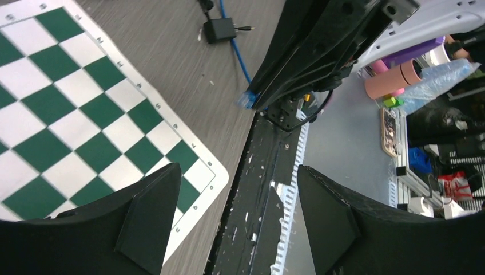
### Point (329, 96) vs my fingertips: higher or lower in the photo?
Higher.

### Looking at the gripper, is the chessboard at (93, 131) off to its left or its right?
Left.

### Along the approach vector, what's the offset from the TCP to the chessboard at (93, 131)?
About 4.4 inches.

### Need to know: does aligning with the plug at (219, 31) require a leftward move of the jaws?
Yes.

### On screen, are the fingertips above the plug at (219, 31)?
No.

